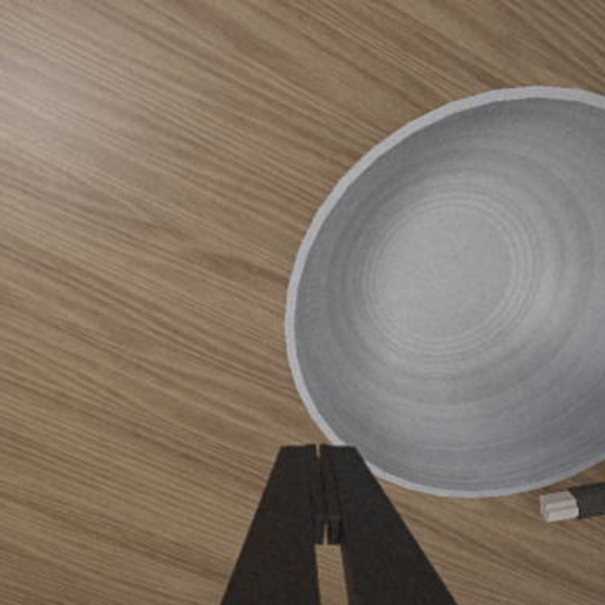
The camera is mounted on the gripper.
[request] wrist view, fingers at the plug near x=597, y=500, up or down?
[reply] down
[request] How much space is there between your fingertips and pixel x=70, y=188?
[reply] approximately 15.8 centimeters
[request] How far left or right should I steer the arm to line up with the bowl near x=492, y=293?
[reply] right by 8.8 centimeters
[request] Give the distance from the end effector fingertips to pixel x=73, y=74.
[reply] approximately 17.2 centimeters
[request] Checking: how far is the plug near x=597, y=500 from my camera right now?
[reply] approximately 24.5 centimeters
[request] The plug near x=597, y=500, relative to the gripper: left side or right side?
[reply] right
